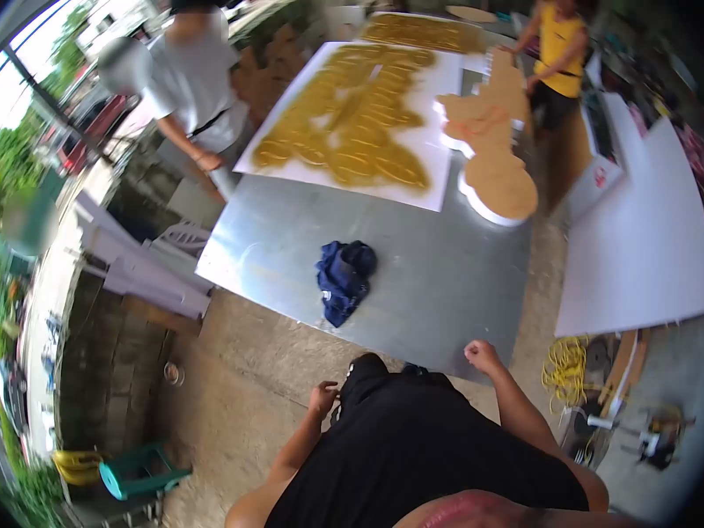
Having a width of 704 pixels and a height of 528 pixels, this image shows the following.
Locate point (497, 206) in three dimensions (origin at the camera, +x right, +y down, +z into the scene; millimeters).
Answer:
(492, -191, 802)

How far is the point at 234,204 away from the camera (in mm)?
1084

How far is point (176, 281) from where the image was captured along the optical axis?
150.4 cm

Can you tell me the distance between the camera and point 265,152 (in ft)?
3.70

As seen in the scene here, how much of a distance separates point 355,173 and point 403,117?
37.8 centimetres

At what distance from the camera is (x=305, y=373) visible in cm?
153.0

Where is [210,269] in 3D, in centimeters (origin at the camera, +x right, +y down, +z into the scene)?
(-55.9, 2.4, 96.8)

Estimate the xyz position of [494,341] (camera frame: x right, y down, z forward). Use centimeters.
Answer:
(46.4, 25.2, 76.8)

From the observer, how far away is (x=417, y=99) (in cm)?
111.8

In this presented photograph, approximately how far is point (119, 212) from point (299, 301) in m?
1.17

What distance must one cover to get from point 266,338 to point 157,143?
1.43 metres

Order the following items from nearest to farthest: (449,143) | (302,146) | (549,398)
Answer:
(449,143), (302,146), (549,398)

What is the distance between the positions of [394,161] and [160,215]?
1376 mm

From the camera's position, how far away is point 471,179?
851 mm

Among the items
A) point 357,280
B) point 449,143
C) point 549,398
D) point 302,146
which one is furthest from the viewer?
point 549,398

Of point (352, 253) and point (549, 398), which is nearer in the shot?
point (352, 253)

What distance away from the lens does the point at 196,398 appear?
5.063 ft

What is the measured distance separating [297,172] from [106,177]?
1.20 meters

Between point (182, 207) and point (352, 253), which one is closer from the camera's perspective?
point (352, 253)

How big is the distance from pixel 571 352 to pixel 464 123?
164.3 cm

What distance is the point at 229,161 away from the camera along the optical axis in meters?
1.13

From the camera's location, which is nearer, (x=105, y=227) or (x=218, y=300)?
(x=105, y=227)

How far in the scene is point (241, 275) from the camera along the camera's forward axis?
0.96m
